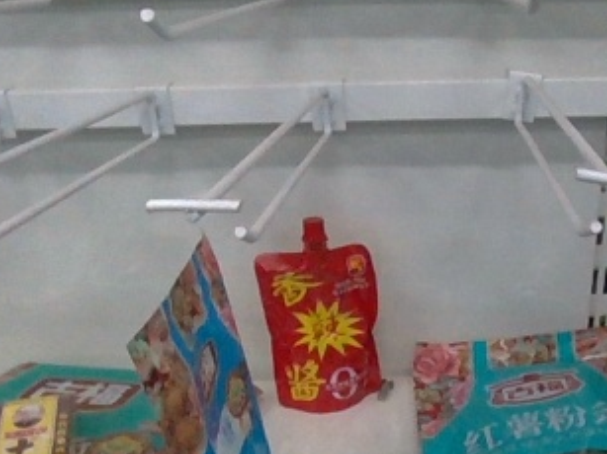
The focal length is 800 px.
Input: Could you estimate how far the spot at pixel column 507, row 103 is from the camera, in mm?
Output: From where the picture was taken, the spot at pixel column 507, row 103 is about 609mm away.
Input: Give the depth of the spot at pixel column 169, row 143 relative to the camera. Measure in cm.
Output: The z-distance from the camera to the spot at pixel column 169, row 143 is 67.6cm.
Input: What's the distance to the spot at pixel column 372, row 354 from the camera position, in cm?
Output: Along the camera's viewing axis, the spot at pixel column 372, row 354 is 69.4cm out.
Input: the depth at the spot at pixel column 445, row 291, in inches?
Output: Seen from the camera, the spot at pixel column 445, row 291 lies at a depth of 27.8in.
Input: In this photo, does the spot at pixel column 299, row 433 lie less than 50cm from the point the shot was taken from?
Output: no
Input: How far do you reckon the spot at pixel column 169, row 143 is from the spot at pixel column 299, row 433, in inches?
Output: From the spot at pixel column 169, row 143 to the spot at pixel column 299, row 433 it is 10.2in.
